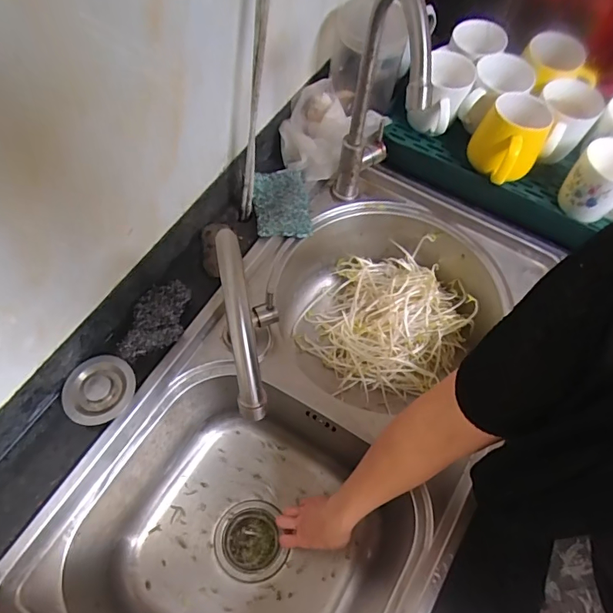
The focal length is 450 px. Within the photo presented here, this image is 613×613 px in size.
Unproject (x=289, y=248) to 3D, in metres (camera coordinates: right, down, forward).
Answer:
(-0.024, -0.081, 0.660)

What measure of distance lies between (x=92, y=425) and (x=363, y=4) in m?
0.67

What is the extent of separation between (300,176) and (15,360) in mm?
448

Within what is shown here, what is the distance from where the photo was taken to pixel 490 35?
746 millimetres

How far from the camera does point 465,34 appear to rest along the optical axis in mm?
725

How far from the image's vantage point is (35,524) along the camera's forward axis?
0.44m

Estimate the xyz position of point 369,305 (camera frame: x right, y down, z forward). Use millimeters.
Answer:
(100, 1, 729)

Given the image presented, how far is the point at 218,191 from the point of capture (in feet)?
2.07

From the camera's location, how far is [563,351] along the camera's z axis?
0.27 m

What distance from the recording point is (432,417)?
0.40 metres

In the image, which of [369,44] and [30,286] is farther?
[369,44]

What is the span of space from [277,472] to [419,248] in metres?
0.42

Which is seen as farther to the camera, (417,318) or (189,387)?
(417,318)

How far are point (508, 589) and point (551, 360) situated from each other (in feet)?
1.05

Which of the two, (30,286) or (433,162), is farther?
(433,162)

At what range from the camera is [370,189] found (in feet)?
2.28

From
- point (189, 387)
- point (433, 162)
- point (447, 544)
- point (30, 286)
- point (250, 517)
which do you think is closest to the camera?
point (30, 286)

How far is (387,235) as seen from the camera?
75.6 cm

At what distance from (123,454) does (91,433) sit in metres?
0.04

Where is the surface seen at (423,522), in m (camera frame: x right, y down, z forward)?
(0.134, 0.247, 0.490)

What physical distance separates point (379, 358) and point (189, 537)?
1.270ft

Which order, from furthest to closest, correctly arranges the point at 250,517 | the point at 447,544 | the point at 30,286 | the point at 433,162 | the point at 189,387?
1. the point at 433,162
2. the point at 250,517
3. the point at 189,387
4. the point at 447,544
5. the point at 30,286

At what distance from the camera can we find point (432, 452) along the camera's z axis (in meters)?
0.42
